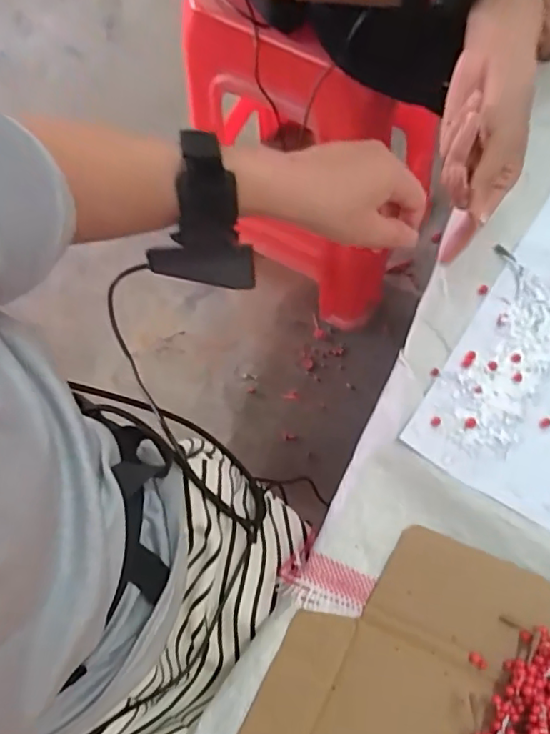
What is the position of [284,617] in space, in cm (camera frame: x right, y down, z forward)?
(0.8, 18.7, 38.0)

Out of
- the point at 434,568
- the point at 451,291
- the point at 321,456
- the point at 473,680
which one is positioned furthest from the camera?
the point at 321,456

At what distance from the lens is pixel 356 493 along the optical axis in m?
0.42

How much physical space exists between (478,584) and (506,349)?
200 millimetres

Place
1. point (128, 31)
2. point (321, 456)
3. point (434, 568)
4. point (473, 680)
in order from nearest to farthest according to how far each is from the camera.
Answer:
point (473, 680), point (434, 568), point (321, 456), point (128, 31)

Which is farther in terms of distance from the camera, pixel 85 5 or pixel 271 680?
pixel 85 5

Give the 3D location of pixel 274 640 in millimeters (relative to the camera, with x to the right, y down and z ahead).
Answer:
(0, 200, 370)

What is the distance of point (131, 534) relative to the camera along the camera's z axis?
35.8 cm

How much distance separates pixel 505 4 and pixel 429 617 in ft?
1.52

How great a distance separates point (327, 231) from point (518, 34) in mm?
229

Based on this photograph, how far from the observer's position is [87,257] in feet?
4.55

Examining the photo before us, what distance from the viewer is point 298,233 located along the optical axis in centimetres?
107.5

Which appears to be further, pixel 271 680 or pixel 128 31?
pixel 128 31

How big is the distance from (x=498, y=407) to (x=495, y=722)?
0.24 metres

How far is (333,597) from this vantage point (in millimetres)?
388

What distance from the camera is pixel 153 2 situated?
1.59 m

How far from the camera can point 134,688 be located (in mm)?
361

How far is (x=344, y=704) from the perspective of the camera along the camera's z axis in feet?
1.14

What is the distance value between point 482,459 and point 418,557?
0.09 meters

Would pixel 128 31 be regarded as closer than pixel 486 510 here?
No

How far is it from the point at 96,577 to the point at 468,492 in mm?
271

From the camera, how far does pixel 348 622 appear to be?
1.232ft

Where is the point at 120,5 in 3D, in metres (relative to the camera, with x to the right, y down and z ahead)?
(-0.342, -0.794, 1.640)
